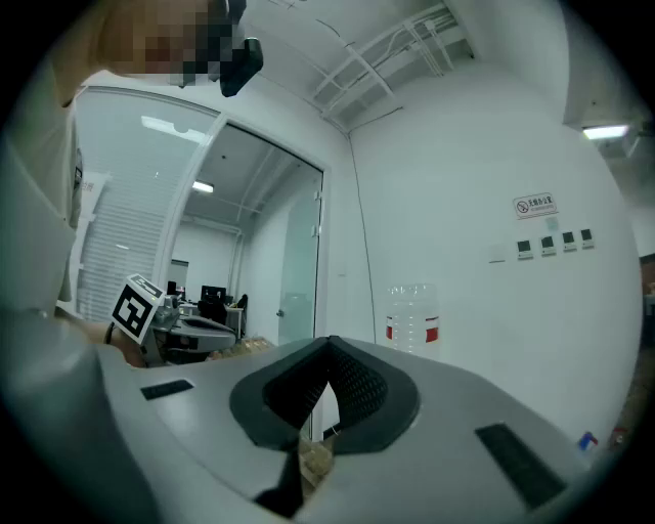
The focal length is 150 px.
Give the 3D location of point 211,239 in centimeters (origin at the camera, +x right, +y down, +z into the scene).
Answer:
(-313.8, -59.2, 358.8)

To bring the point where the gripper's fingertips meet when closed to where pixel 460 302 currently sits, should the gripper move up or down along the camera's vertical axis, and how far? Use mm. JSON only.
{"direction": "down", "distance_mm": 157}

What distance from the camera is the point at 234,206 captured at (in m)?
3.416

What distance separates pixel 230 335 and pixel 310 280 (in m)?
0.954

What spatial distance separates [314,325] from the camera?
1.010m

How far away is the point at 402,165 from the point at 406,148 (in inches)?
6.46

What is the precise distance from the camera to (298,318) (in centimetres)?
128.9

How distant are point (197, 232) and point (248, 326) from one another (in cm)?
280.3

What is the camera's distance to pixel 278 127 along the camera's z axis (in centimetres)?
101.9

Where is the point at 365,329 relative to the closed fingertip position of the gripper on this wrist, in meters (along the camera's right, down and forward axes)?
(0.281, 0.428, 0.933)

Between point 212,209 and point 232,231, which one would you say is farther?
point 232,231

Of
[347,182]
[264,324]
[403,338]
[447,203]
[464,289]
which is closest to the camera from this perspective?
[403,338]

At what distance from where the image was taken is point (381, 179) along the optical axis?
114.1 centimetres

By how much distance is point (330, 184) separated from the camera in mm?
1283

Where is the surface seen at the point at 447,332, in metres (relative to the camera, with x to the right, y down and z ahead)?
(0.637, 0.373, 0.657)

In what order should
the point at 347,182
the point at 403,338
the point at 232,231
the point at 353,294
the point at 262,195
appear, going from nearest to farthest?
the point at 403,338, the point at 353,294, the point at 347,182, the point at 262,195, the point at 232,231

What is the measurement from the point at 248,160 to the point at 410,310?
337.3cm

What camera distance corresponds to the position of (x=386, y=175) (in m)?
1.109

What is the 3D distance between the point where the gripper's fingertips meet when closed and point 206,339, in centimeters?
19.3

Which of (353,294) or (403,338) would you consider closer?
(403,338)

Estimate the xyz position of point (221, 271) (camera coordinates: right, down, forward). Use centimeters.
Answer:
(-284.6, 26.5, 368.2)

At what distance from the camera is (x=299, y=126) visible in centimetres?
115.7

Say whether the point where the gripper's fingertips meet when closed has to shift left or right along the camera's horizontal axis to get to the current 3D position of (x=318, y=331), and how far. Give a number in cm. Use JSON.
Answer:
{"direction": "left", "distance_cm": 5.4}

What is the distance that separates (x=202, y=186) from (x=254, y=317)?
2689 millimetres

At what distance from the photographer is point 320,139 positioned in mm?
1303

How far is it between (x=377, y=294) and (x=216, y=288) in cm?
356.6

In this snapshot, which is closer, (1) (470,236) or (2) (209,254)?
(1) (470,236)
